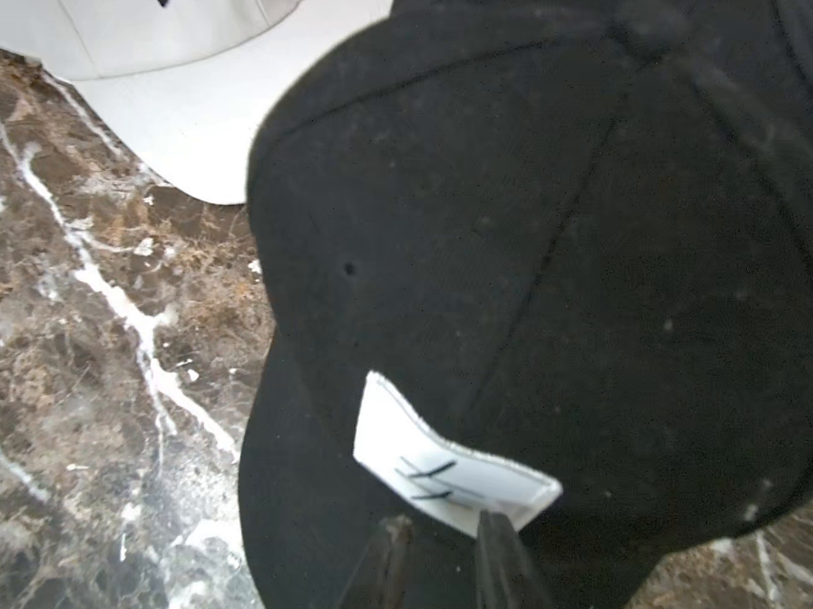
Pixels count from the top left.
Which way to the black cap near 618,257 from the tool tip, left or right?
right

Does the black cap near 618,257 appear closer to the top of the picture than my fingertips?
yes

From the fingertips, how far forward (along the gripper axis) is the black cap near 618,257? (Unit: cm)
1.6

